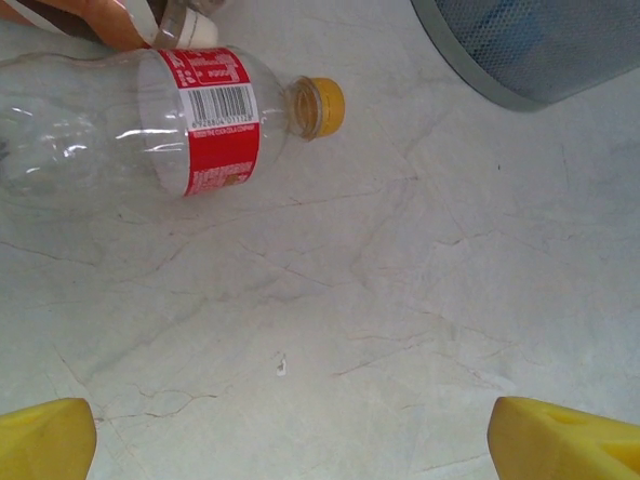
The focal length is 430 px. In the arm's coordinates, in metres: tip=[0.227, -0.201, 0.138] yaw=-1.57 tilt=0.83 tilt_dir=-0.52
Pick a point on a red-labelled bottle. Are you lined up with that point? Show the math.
Red-labelled bottle: at (154, 124)
Where the gripper would land if lowered vertically: (165, 393)
Offset right in the image ~ -0.024 m
Offset up in the image ~ 0.098 m
Image right, in the arm's axes = (cos(yaw), sin(yaw)) = (cos(-1.57), sin(-1.57)) = (0.001, -1.000)
Image up, in the arm's axes = (-sin(yaw), cos(yaw)) = (1.000, 0.001)
Move = offset right * image right + offset up * image up = -0.024 * (0.001, -1.000) + 0.098 * (1.000, 0.001) = (0.098, 0.024) m
Goal = tip + move = (0.227, -0.201) + (0.098, 0.024) = (0.325, -0.177) m
Distance to move = sqrt(0.098**2 + 0.024**2) = 0.101 m
Lined up (within 0.02 m)? 0.101 >= 0.02, so no
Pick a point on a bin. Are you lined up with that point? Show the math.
Bin: at (532, 49)
Where the gripper would land if lowered vertically: (165, 393)
Offset right in the image ~ 0.222 m
Offset up in the image ~ 0.223 m
Image right, in the arm's axes = (cos(yaw), sin(yaw)) = (cos(-1.57), sin(-1.57)) = (0.001, -1.000)
Image up, in the arm's axes = (-sin(yaw), cos(yaw)) = (1.000, 0.001)
Move = offset right * image right + offset up * image up = 0.222 * (0.001, -1.000) + 0.223 * (1.000, 0.001) = (0.223, -0.222) m
Goal = tip + move = (0.227, -0.201) + (0.223, -0.222) = (0.450, -0.423) m
Distance to move = sqrt(0.223**2 + (-0.222)**2) = 0.315 m
Lined up (within 0.02 m)? 0.315 >= 0.02, so no
